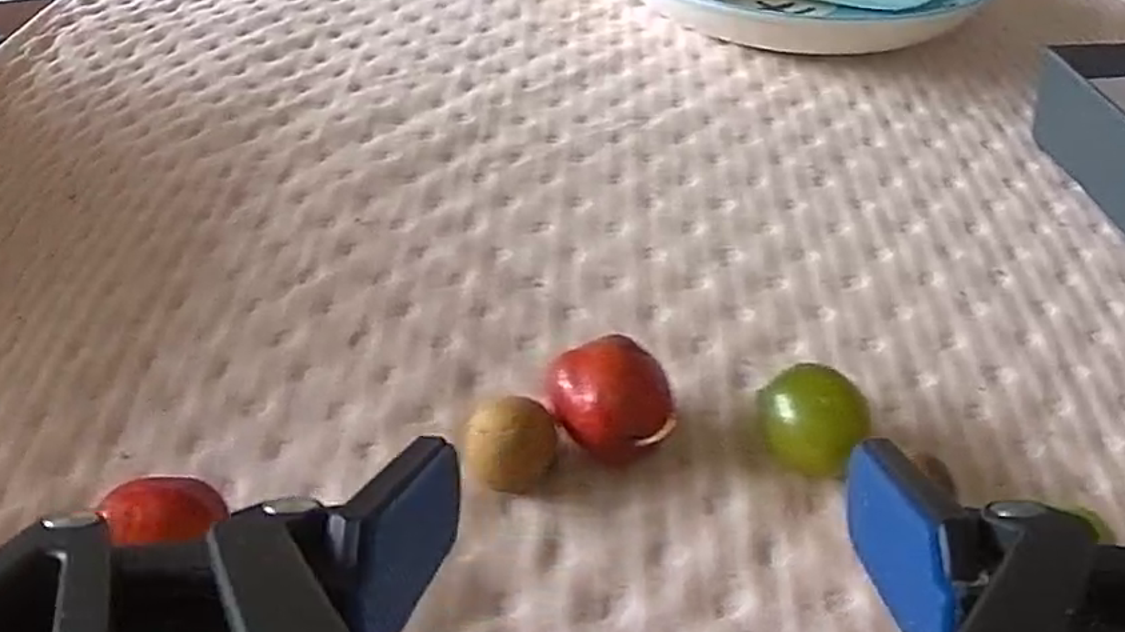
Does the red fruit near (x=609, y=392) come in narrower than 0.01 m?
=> No.
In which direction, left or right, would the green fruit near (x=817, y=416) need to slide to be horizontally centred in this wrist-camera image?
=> left
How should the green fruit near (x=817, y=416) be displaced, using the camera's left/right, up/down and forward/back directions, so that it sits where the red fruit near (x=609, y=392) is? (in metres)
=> left by 0.051 / up by 0.006 / forward by 0.001
